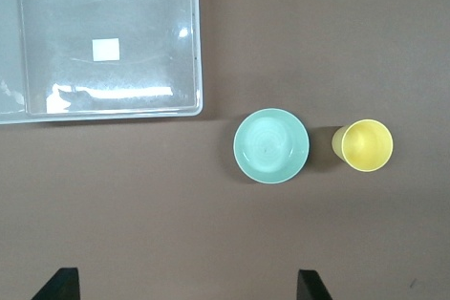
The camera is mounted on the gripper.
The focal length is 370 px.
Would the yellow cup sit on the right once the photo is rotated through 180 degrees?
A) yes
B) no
B
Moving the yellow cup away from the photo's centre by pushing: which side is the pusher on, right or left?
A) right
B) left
B
